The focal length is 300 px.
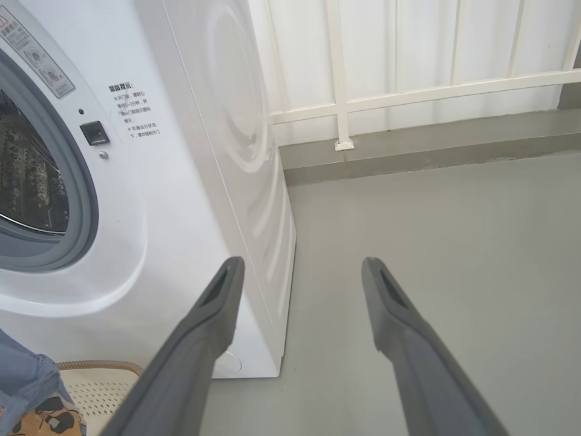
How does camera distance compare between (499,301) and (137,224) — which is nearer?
(137,224)

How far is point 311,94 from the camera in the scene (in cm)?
97.3

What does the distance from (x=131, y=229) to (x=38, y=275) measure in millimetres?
206

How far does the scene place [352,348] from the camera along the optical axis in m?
0.531

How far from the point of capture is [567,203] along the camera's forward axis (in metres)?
0.708

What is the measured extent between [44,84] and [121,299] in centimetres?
27.5

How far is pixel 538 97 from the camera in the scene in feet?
3.275

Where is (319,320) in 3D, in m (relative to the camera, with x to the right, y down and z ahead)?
(0.058, 0.202, 0.591)

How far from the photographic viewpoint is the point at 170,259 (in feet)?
1.176

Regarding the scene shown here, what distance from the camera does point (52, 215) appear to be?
0.600 m

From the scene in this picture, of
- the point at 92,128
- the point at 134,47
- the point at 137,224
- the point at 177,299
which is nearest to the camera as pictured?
the point at 134,47

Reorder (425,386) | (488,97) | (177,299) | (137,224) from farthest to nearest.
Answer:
(488,97), (177,299), (137,224), (425,386)

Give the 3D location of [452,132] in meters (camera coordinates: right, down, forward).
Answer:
(0.554, -0.294, 1.006)

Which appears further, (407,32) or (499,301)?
(407,32)

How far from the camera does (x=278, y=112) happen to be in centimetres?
98.3

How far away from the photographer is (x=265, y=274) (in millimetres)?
471

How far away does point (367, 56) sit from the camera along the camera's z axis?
3.010 ft

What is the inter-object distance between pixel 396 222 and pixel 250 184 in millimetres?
478

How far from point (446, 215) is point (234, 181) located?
2.000ft

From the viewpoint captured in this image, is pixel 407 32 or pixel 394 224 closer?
pixel 394 224

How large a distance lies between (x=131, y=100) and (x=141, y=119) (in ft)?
0.055

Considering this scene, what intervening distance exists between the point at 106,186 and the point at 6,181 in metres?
0.413

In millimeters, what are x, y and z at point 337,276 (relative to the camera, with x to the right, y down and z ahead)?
(106, 131, 672)
